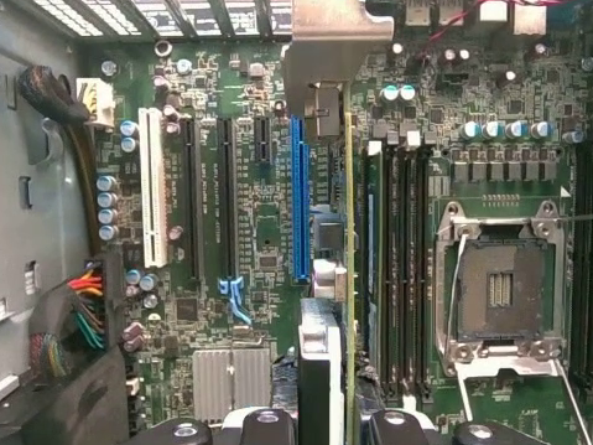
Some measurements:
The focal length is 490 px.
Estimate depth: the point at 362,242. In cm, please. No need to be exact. 28 cm.
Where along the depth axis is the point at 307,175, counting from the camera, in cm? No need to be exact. 27 cm.
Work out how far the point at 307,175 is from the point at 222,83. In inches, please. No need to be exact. 3 in.
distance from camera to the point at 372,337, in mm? 276 mm.
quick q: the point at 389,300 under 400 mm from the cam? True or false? True.
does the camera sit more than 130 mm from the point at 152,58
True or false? True.
